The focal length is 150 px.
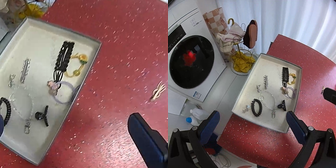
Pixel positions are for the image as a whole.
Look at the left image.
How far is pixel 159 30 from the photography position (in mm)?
367

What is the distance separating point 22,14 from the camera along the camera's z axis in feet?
3.200

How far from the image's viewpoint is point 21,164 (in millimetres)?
270

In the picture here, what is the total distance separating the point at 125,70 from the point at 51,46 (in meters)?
0.184

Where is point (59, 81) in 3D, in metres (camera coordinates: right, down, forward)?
(-0.053, -0.005, 0.318)

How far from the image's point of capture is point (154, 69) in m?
0.333

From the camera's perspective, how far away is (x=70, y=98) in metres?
0.310

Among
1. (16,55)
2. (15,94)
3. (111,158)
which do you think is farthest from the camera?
(16,55)

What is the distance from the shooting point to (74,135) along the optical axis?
292mm

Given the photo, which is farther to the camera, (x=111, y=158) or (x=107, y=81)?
(x=107, y=81)

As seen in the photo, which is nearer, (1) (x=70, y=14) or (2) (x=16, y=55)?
(2) (x=16, y=55)

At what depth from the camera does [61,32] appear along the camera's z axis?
34.0cm

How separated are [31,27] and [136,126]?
14.46 inches

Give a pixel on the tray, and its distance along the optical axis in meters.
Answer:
[53,127], 0.292 meters

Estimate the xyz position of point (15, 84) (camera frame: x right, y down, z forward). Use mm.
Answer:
(-157, 2, 318)

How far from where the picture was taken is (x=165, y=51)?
347 mm

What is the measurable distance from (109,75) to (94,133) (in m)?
0.131

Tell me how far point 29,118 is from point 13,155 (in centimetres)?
9.6
